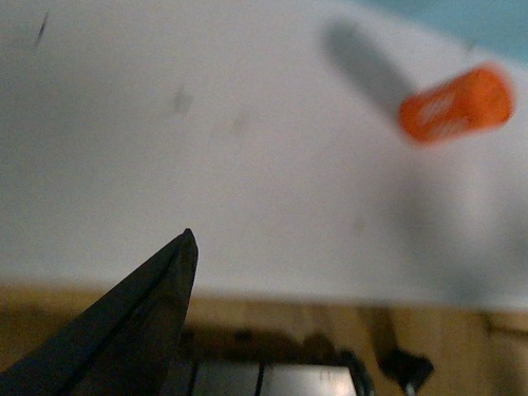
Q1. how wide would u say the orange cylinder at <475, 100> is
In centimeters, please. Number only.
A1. 3.9

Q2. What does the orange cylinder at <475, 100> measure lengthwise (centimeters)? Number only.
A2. 8.6

